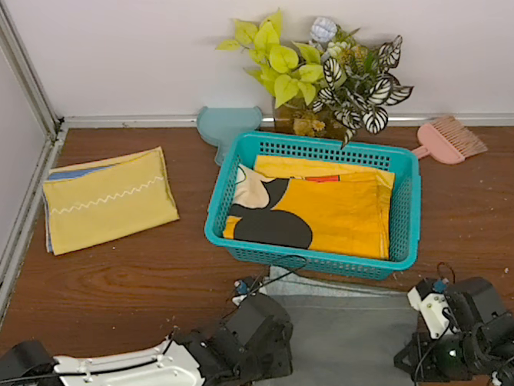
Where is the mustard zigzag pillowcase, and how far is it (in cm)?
(127, 193), 110.0 cm
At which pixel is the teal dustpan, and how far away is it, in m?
(220, 126), 1.222 m
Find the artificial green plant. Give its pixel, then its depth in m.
(333, 84), 0.943 m
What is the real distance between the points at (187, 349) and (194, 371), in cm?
3.1
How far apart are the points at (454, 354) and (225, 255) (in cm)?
42.2
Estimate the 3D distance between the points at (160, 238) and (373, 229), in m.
0.40
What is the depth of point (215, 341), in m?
0.70
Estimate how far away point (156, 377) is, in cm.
56.7
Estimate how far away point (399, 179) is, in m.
1.05
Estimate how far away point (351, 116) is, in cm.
95.8
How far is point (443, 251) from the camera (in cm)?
103.6
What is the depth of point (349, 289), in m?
0.94
